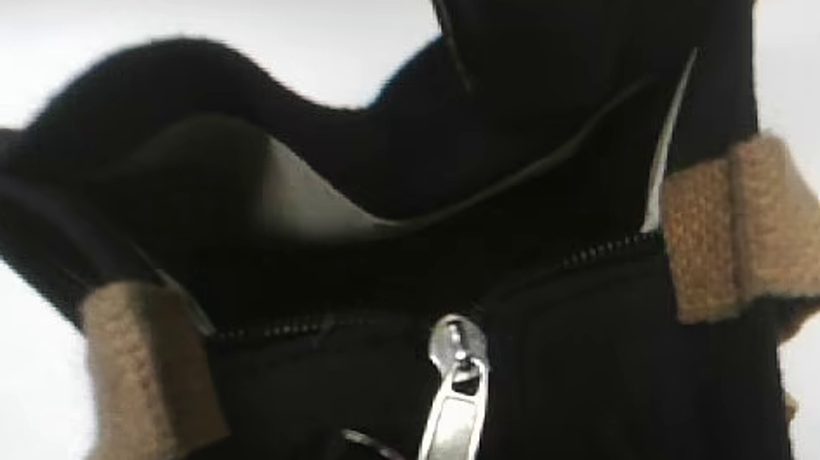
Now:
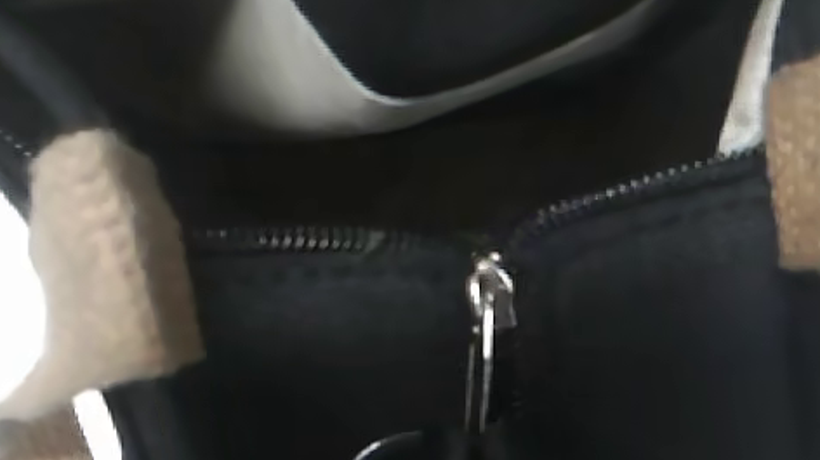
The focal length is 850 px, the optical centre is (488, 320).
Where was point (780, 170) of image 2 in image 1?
[675, 247]
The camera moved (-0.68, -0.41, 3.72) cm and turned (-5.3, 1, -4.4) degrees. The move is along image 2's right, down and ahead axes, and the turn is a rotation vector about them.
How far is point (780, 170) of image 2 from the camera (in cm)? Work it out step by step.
In image 1: (675, 247)
Lens distortion: small
Corrected for the turn = (675, 247) rotated by (5.3, -1, 4.4) degrees = (670, 182)
Shift in x = 670 − 780 = -110 px
Pixels from centre = 670 − 488 = 182 px
Depth = (focal length × move right − pixels from centre × move ahead) ÷ shift = (850 × (-0.68) − 182 × 3.72) ÷ (-110) = (-578 − 677.04) ÷ (-110) = -1255.04 ÷ (-110) = 11.4 cm
